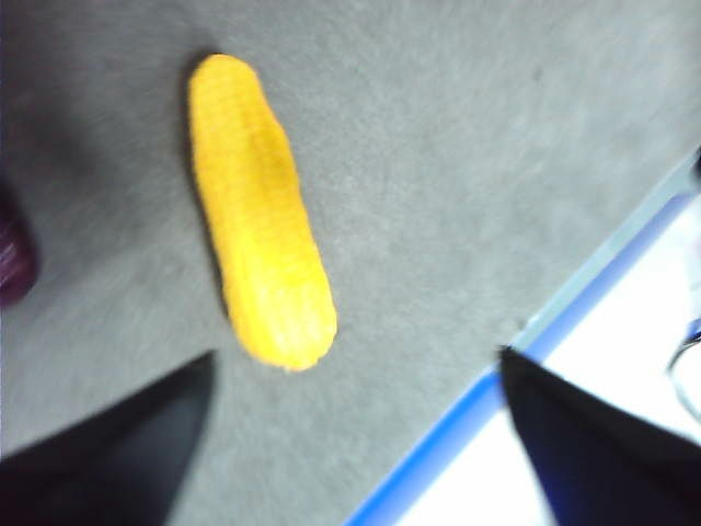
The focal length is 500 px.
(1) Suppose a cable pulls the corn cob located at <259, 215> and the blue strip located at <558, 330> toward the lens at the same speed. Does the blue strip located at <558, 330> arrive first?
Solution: no
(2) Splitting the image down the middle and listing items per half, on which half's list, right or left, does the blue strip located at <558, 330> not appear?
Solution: left
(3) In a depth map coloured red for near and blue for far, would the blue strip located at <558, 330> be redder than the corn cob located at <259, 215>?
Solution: no
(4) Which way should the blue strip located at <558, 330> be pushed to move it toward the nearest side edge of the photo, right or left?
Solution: right
